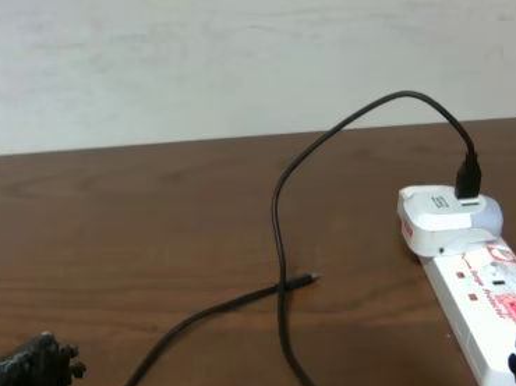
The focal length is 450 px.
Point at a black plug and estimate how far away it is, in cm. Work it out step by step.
Position in the image: (467, 184)
Endpoints: (467, 152), (467, 198)
Apparent size = 198 - 152 = 46 px
Actual size ≈ 3.4 cm
Depth = focal length · actual size / apparent size = 450 · 3.4 / 46 = 33.3 cm
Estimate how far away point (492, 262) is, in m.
0.319
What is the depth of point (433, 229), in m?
0.325
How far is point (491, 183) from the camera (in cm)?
46.2
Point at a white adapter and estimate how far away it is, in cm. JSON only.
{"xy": [490, 294], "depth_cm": 29.4}
